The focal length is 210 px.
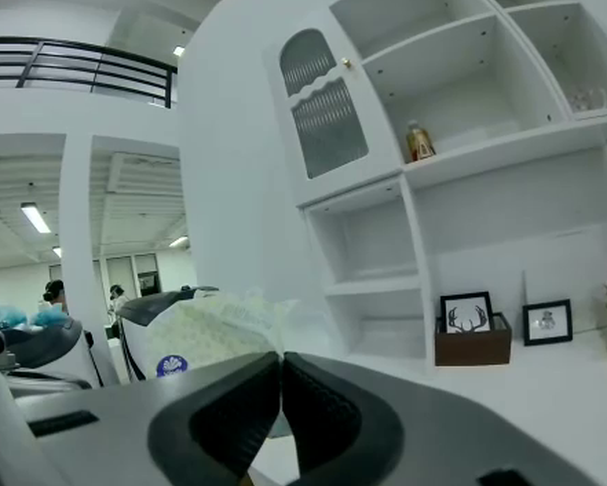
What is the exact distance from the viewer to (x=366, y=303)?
0.739m

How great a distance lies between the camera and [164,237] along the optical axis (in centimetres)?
416.7

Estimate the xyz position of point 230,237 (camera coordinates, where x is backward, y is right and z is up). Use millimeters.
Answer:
(-1250, -455, 37)

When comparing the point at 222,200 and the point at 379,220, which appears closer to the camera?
the point at 379,220

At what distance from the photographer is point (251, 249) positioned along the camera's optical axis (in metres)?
1.133

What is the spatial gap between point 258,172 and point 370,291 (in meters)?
0.861

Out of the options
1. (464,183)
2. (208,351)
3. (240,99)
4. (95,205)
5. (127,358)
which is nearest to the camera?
(208,351)

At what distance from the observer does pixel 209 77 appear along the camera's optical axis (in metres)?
1.361

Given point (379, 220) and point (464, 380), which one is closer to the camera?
point (464, 380)

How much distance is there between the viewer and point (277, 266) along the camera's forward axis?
3.350 ft

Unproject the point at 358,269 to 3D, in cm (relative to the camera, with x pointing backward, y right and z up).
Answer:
(-75.3, 20.3, -9.5)

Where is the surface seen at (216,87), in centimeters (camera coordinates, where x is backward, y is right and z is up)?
(-129.6, -63.1, 119.0)

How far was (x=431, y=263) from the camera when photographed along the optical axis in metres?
0.618

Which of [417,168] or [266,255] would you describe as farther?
[266,255]

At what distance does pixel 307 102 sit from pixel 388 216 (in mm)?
440

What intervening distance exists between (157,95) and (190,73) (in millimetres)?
550

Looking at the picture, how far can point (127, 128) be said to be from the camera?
4.304 feet

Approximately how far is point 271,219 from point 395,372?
826 mm

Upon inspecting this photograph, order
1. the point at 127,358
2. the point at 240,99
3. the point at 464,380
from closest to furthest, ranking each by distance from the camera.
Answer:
the point at 464,380
the point at 127,358
the point at 240,99

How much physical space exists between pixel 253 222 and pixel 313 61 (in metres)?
0.792

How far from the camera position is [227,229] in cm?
126.1

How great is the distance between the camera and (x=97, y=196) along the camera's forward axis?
2.023 metres

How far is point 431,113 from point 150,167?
2656 millimetres
